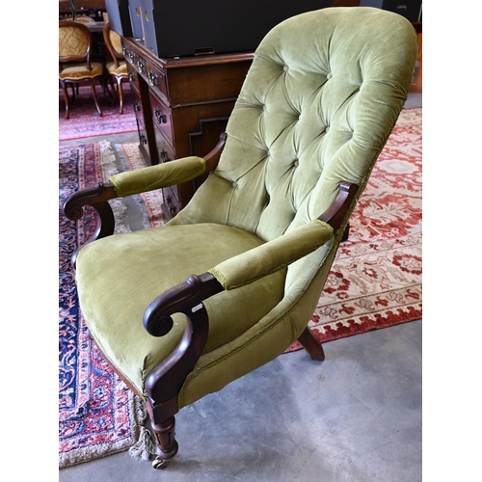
1. Compute the real length of the chair seat cushion located at <155, 272>.
close to 0.54m
2. Measure the width of the tufted chair back from the image.
I'd say 0.44m.
3. Roughly how long would you say the tufted chair back is?
It measures roughly 0.76m.
4. Let's figure out how wide the dark wood chair frame located at <185, 305> is.
Around 0.62m across.
